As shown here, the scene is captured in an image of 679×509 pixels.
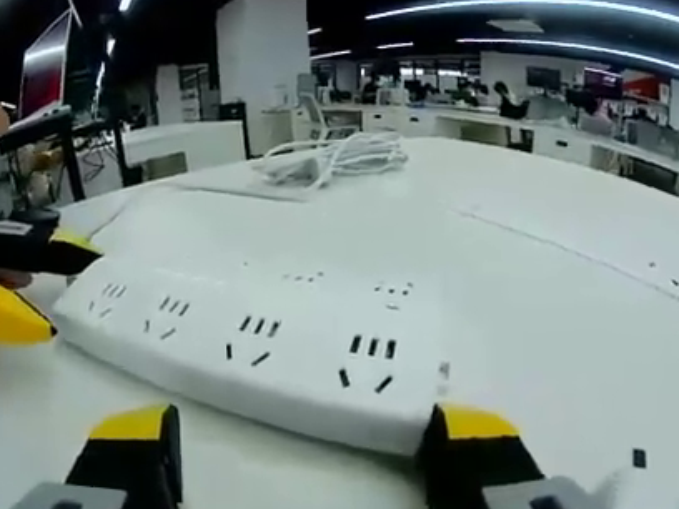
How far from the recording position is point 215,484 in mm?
96

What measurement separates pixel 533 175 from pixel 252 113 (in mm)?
4403

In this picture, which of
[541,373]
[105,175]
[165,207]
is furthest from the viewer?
[105,175]

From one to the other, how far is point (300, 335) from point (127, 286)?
10.0 cm

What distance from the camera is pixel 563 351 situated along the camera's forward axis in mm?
150

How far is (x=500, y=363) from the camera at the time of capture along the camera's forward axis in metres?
0.148

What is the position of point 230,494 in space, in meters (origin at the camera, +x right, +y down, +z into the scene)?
(-0.034, 0.080, 0.092)

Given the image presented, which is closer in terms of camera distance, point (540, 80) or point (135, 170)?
point (135, 170)

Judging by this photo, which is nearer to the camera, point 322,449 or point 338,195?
point 322,449

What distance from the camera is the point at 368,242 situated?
0.279 m

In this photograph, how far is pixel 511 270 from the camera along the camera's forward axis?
230 millimetres

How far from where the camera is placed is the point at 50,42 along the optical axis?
50.5 centimetres

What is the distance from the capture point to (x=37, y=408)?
110 mm

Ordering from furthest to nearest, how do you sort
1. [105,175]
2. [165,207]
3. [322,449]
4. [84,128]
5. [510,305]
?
[105,175]
[84,128]
[165,207]
[510,305]
[322,449]

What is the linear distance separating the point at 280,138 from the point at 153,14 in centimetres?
287.0

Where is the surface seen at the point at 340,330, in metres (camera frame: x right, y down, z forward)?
(0.001, 0.027, 0.125)

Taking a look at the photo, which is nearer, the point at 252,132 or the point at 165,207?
the point at 165,207

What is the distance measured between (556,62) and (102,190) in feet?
18.314

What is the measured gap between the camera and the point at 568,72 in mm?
3735

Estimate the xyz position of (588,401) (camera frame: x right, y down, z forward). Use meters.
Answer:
(0.114, 0.064, 0.118)

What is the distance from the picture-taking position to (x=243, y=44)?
3912 mm

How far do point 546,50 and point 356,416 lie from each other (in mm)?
5737

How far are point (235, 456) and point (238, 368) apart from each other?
0.111 ft
